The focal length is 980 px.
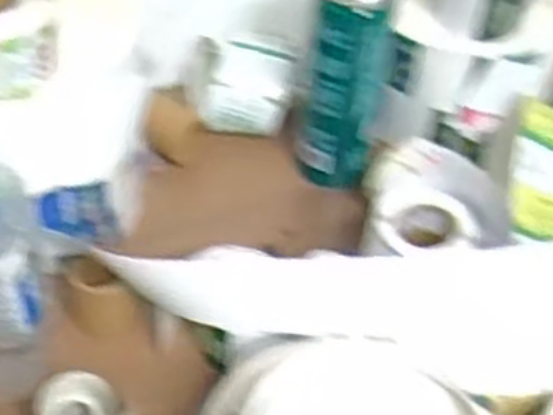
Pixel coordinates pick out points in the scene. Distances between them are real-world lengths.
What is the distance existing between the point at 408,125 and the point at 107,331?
32.0 centimetres

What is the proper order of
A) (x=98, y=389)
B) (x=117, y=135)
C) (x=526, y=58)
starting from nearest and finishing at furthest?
(x=98, y=389) → (x=117, y=135) → (x=526, y=58)

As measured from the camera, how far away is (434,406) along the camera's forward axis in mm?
574

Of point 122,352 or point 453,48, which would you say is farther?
point 453,48

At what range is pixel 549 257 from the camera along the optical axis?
2.234 ft

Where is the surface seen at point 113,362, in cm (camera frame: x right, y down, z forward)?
(-12.0, 11.4, 71.0)

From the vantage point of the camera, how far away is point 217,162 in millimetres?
867

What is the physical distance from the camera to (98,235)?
29.74 inches

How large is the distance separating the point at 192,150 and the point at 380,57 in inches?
7.54

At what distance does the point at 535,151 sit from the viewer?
785mm

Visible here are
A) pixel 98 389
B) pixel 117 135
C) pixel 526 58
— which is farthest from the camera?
pixel 526 58

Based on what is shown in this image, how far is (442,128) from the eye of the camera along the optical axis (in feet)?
2.79

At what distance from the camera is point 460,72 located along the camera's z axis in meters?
0.81

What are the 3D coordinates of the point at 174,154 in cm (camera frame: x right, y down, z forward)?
(-9.0, -4.6, 86.3)

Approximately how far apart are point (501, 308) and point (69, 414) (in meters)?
0.30

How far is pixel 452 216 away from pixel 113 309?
251 mm

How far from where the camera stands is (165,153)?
2.821 ft

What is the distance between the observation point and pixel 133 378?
709mm

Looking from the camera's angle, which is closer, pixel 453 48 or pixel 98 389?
pixel 98 389

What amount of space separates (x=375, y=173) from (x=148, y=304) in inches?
8.69

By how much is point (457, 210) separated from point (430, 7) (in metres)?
0.21

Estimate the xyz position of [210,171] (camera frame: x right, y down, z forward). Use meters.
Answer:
(-0.059, -0.032, 0.867)
